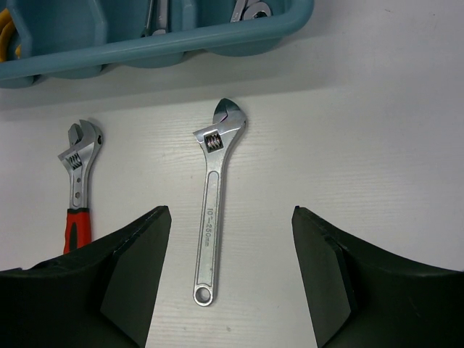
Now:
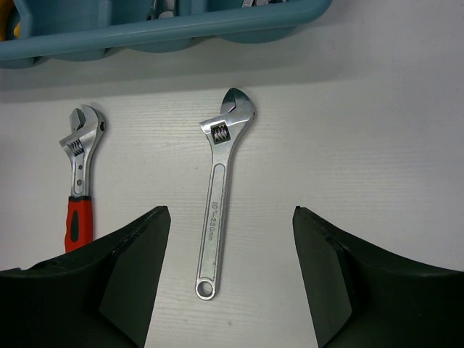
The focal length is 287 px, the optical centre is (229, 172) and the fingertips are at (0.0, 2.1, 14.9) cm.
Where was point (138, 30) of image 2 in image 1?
[133, 46]
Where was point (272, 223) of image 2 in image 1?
[267, 227]
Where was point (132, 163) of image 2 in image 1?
[129, 174]
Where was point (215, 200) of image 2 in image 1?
[210, 206]
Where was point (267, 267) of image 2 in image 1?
[264, 271]
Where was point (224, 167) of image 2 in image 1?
[218, 174]
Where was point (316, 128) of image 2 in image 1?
[305, 134]
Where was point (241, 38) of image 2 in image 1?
[230, 51]
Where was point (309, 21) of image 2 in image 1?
[292, 32]
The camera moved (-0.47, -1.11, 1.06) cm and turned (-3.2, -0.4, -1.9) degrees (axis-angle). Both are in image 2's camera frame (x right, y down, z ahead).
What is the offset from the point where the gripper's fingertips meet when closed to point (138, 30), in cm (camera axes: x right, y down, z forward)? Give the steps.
In image 1: (133, 46)
Lens distortion: small
Corrected for the turn = (133, 46) rotated by (3.2, 0.4, 1.9) degrees = (137, 24)
Disparity in y = 24 − 30 = -6 px, too small to triangulate
Estimated depth ≈ 27.6 cm
Right of the camera ≈ -8.8 cm
Down from the camera ≈ -13.9 cm
From the fingertips = (right, down, depth) − fingertips = (-8.8, -13.9, 27.6) − (0.0, 2.1, 14.9) = (-8.8, -16.0, 12.7) cm
Between the fingers? no
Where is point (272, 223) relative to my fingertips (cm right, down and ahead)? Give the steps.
In image 1: (267, 227)
Lens distortion: small
Corrected for the turn = (267, 227) rotated by (3.2, 0.4, 1.9) degrees = (267, 212)
Disparity in y = 212 − 223 = -11 px
Pixels from centre = 212 − 172 = 40 px
Depth = (focal length × move down − pixels from centre × move ahead) ÷ disparity = (287 × (-1.11) − 40 × 1.06) ÷ (-11) = (-318.57 − 42.4) ÷ (-11) = -360.97 ÷ (-11) = 32.8 cm
Right of the camera = (x − centre x) × depth ÷ focal length = (272 − 229) × 32.8 ÷ 287 = 4.9 cm
Down from the camera = (y − centre y) × depth ÷ focal length = (223 − 172) × 32.8 ÷ 287 = 5.8 cm
From the fingertips = (right, down, depth) − fingertips = (4.9, 5.8, 32.8) − (0.0, 2.1, 14.9) = (4.9, 3.7, 17.9) cm
Between the fingers? no
